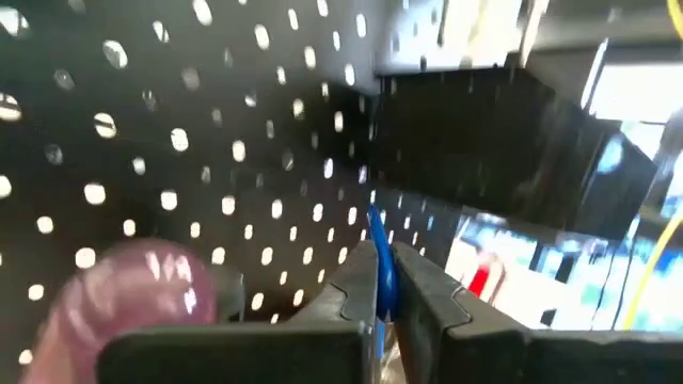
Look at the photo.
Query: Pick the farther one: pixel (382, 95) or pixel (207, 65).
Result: pixel (382, 95)
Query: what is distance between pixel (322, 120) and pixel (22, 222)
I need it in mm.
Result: approx. 128 millimeters
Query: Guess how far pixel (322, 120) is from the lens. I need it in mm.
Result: approx. 182 millimeters
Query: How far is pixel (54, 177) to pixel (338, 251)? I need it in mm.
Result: approx. 138 millimeters
